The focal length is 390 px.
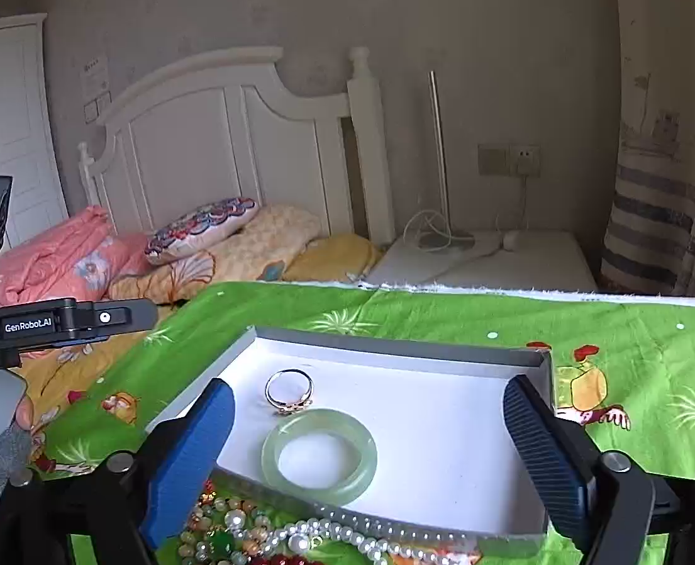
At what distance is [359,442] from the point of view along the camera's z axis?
254 millimetres

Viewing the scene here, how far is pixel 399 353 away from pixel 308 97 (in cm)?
94.9

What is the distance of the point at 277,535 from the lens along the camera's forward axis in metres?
0.196

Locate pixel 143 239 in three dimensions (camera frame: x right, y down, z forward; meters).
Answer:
(-0.771, -0.160, 1.312)

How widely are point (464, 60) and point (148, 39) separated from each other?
4.069ft

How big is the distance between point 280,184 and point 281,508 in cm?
110.4

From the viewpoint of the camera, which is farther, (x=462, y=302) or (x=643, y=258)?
(x=643, y=258)

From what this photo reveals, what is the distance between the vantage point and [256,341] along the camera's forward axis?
397 millimetres

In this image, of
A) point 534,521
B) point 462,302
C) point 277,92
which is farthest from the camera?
point 277,92

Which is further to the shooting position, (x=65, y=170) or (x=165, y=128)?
(x=65, y=170)

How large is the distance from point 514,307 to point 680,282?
0.361 meters

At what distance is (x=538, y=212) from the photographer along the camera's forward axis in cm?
98.3

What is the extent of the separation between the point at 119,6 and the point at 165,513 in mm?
1960

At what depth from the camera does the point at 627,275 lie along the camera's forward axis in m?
0.642

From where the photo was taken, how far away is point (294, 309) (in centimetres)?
48.2

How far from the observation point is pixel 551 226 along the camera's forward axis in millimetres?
983

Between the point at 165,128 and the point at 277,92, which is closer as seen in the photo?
the point at 277,92

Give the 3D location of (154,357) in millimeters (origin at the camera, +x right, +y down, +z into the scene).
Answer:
(-235, 90, 424)

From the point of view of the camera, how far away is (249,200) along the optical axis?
114.2 centimetres

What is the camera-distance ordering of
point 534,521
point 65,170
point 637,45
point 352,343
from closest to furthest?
point 534,521 < point 352,343 < point 637,45 < point 65,170

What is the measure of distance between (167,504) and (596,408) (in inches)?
11.86

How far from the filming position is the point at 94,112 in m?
1.479

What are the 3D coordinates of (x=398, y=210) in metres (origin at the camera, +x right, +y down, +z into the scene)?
(0.150, -0.214, 1.135)
